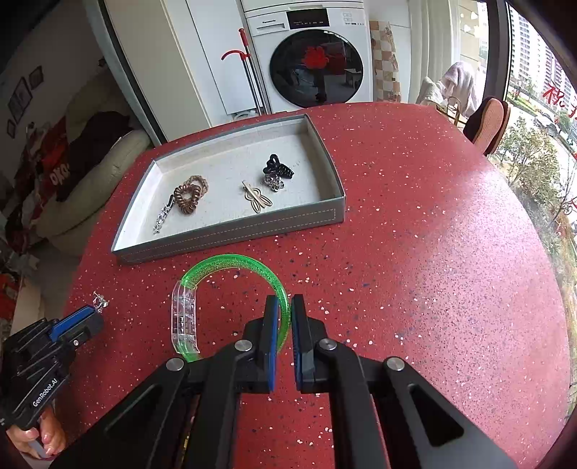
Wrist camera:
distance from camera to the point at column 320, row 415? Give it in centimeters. 13.2 centimeters
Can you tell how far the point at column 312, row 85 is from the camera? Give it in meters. 0.955 meters
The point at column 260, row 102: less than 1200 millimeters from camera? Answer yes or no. yes
